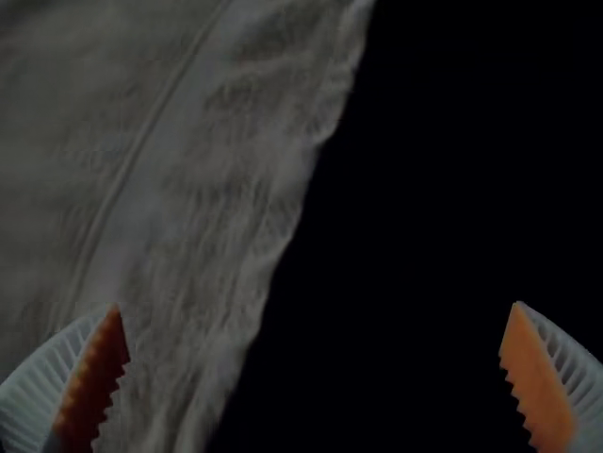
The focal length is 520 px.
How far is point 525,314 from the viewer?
12.1 centimetres

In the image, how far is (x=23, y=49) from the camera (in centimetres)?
29.7

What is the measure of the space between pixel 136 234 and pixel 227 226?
0.043 meters

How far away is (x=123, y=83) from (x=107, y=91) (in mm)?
10

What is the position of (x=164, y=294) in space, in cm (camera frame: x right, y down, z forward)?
(-5.7, 2.3, 20.0)

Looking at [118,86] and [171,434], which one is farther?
[118,86]

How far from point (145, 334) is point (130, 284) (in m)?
0.023

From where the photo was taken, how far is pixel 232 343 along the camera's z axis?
0.185 metres

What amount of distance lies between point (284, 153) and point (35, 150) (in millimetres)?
151

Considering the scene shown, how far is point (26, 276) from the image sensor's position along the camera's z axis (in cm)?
22.3

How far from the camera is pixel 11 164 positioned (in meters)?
0.254

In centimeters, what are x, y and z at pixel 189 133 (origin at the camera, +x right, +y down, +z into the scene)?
(-5.3, -4.7, 22.4)

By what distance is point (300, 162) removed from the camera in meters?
0.206

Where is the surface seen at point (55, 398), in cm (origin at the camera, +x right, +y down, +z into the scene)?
(-5.4, 3.4, 9.3)

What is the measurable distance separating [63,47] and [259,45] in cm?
14.7

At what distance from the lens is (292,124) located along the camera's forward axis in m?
0.213

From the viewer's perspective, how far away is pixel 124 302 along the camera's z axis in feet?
0.667

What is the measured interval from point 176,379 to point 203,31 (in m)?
0.171

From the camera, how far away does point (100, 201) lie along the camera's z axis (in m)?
0.225

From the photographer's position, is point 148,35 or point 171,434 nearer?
point 171,434
